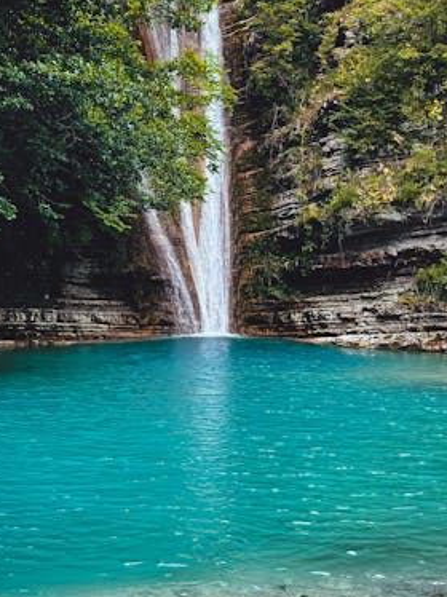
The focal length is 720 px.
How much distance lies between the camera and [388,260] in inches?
735

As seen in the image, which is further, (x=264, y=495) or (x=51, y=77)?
(x=51, y=77)

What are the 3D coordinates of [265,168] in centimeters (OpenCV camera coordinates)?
(137, -422, 2299)

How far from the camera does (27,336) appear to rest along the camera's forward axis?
19329 mm

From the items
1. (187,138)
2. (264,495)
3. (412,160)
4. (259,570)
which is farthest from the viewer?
(412,160)

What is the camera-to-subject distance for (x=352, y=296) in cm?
1946

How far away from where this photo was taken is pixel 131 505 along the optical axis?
6410 mm

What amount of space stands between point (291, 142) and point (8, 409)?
1461cm

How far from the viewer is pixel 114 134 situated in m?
13.2

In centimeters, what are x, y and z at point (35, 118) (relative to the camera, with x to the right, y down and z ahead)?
(-347, -333, 1300)

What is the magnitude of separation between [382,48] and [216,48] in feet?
27.7

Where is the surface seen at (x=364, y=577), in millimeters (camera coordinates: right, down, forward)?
(932, 1834, 4908)

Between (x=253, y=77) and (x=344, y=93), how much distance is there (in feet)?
15.7

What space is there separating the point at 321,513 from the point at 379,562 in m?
1.08

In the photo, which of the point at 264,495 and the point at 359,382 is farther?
the point at 359,382

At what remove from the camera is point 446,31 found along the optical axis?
19.0 metres

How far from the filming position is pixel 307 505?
21.1 ft

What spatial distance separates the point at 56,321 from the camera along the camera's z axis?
19927mm

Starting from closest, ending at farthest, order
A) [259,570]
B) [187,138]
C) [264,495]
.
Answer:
[259,570] → [264,495] → [187,138]

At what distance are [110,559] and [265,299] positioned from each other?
16.3 meters

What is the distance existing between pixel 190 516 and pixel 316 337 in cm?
1394

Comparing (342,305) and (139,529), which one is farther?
(342,305)

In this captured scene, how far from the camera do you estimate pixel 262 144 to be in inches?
928
